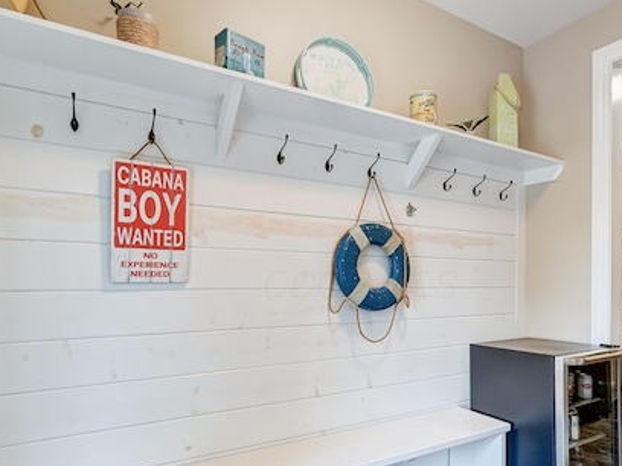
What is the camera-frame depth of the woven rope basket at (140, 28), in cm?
128.5
